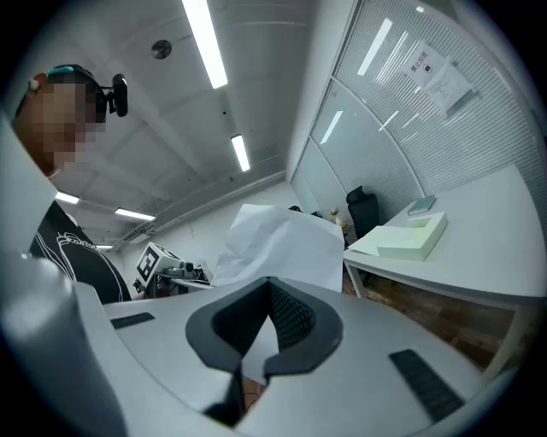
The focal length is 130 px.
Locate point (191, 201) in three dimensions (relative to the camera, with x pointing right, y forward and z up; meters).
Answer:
(-2.947, 4.187, 0.569)

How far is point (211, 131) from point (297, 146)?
213.6cm

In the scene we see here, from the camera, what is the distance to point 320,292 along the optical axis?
7.7 cm

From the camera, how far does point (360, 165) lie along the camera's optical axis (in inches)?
56.16

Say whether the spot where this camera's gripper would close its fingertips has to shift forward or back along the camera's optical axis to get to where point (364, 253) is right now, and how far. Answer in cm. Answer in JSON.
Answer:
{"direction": "forward", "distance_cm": 54.5}

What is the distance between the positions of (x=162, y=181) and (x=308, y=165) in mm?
4306

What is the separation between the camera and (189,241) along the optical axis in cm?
434.2

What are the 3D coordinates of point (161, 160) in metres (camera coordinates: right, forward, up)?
(-2.975, 2.671, 1.506)

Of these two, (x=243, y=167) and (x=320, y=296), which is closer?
(x=320, y=296)

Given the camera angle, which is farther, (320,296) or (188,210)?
(188,210)

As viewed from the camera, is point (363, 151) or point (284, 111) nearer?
point (363, 151)

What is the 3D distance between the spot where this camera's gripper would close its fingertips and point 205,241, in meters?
4.933

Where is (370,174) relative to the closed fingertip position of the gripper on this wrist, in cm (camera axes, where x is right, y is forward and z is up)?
(122.5, 122.8, 57.9)

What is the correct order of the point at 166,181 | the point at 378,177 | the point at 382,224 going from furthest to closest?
the point at 166,181 > the point at 382,224 > the point at 378,177

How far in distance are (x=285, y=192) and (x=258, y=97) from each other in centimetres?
298.6

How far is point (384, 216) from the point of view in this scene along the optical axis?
53.53 inches

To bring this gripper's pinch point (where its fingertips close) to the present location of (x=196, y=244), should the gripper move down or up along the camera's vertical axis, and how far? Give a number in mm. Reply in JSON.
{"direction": "down", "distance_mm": 981}

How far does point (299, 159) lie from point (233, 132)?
185.7 cm

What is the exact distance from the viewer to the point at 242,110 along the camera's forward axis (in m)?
2.419

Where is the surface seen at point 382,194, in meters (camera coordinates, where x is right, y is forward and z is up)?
(1.332, 1.271, 0.274)

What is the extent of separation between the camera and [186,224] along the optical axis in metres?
4.465

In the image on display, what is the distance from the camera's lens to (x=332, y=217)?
2.133 meters

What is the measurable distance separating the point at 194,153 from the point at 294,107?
9.050ft

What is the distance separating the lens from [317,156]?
225.3 cm

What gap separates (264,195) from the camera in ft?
14.919

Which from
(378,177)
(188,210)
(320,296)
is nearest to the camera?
(320,296)

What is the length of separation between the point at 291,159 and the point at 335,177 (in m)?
1.671
